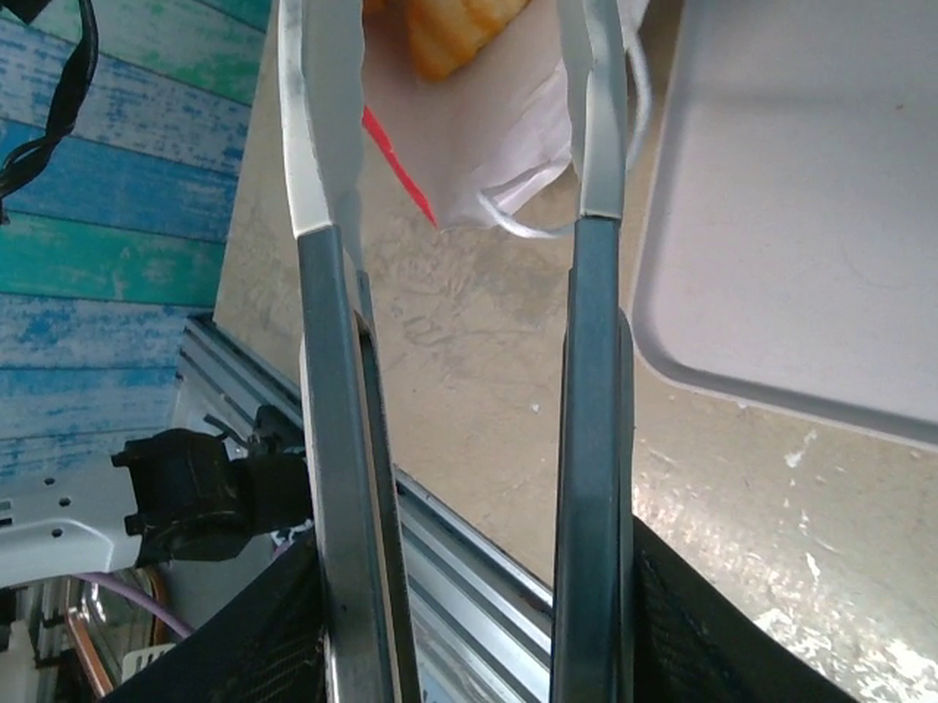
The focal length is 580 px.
viewer distance to the metal rail near (484,542) ... 14.4 in
the metal rail near (484,542) lateral position vs fingertips ... right by 0.2 in
